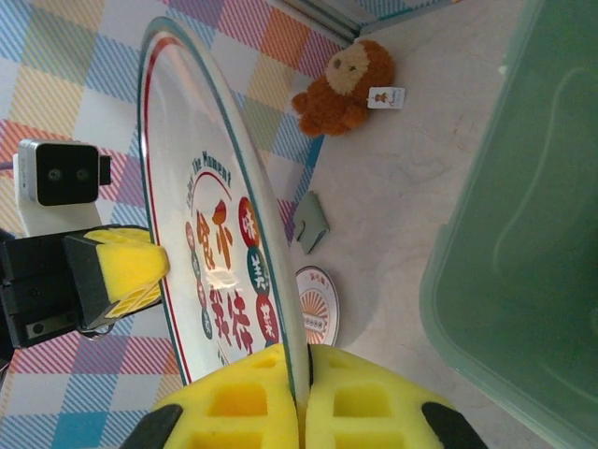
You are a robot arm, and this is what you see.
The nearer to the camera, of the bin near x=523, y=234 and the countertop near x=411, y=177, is the bin.
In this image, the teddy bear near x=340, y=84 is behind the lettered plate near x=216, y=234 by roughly 43.0 centimetres.
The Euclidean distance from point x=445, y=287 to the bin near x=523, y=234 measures 7.3 centimetres.
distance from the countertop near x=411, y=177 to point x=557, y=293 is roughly 27.1 centimetres
